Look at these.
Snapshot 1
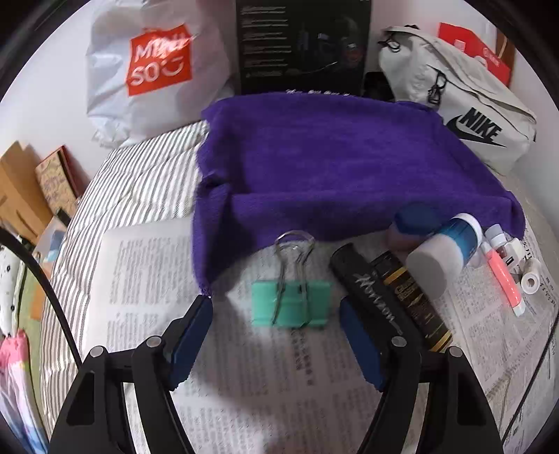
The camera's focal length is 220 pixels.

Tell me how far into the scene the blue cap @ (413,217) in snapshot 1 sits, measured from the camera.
11.6 centimetres
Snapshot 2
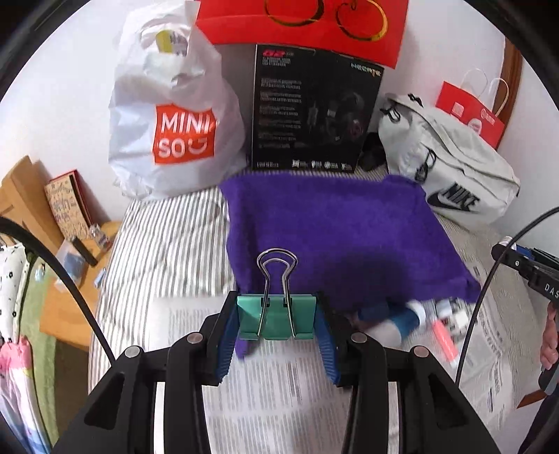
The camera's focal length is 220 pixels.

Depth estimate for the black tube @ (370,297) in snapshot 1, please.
11.2 centimetres
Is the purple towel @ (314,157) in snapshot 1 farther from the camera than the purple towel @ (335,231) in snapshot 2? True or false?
false
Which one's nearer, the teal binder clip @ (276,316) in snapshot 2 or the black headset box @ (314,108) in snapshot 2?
the teal binder clip
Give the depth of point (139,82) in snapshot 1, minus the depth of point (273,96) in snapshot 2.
-10.8 centimetres
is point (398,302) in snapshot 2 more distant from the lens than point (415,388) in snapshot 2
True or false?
true
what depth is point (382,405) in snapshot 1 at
4.3 centimetres
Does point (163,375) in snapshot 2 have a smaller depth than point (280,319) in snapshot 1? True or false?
true
